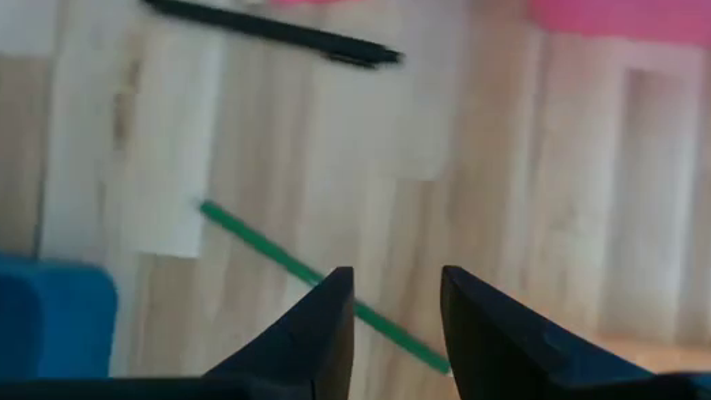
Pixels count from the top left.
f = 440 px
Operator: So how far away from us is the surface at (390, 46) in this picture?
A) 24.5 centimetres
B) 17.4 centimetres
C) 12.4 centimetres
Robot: A
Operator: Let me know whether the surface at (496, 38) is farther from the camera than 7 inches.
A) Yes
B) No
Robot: A
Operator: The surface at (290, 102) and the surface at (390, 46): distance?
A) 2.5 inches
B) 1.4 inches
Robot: A
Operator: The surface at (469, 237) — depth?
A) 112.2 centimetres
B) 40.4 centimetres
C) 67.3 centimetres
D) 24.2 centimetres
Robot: D
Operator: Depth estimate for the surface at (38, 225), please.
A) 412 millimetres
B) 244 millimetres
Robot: B
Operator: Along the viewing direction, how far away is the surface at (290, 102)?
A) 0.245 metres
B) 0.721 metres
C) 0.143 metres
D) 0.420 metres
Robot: A
